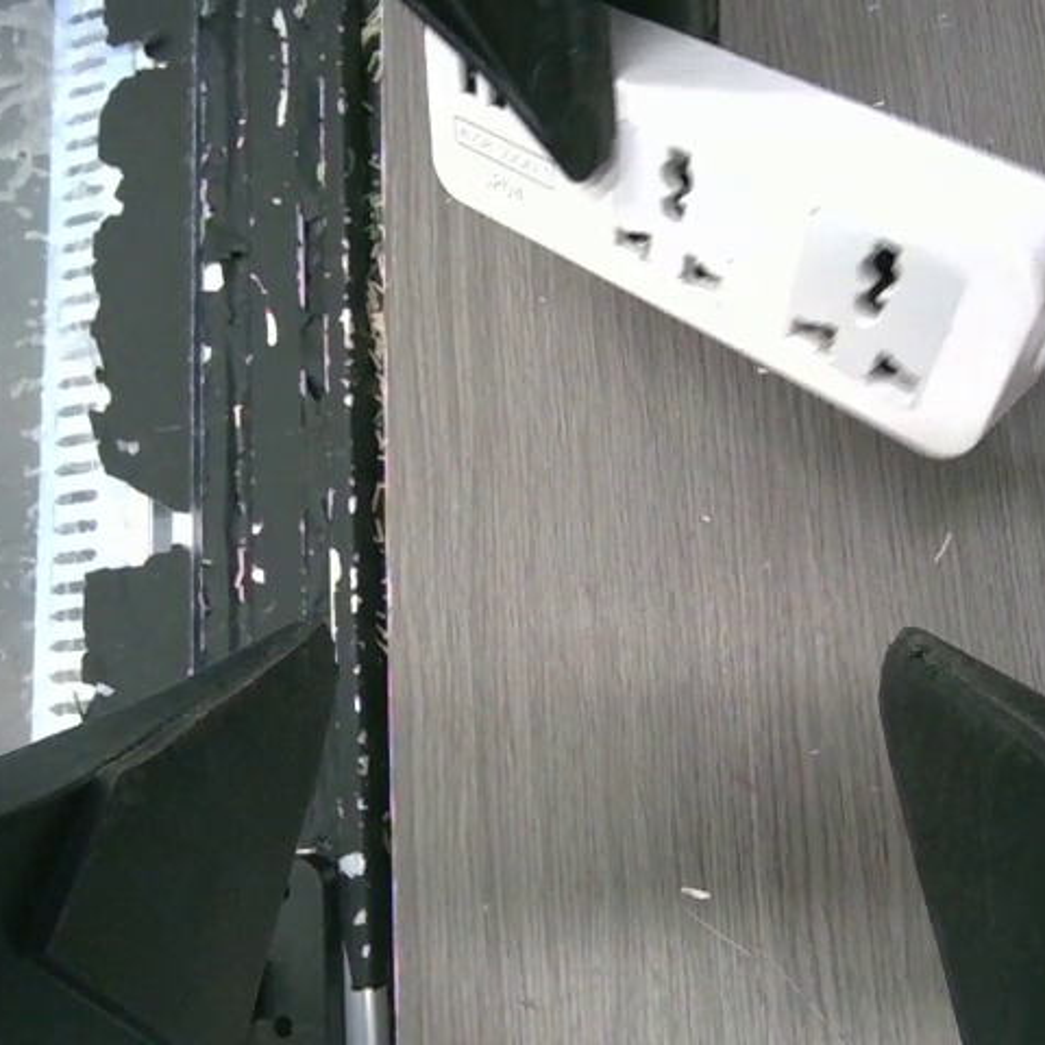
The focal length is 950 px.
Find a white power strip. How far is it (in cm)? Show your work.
Position in the image: (863, 251)
Endpoints: (674, 314), (800, 80)
Span in the image = √((800 - 674)² + (314 - 80)²) = 266 px
True span ≈ 5.5 cm
Depth = focal length × true span / span in the image = 950 × 5.5 / 266 = 19.6 cm
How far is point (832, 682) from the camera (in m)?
0.275
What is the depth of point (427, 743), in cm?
29.9
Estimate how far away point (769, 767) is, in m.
0.275
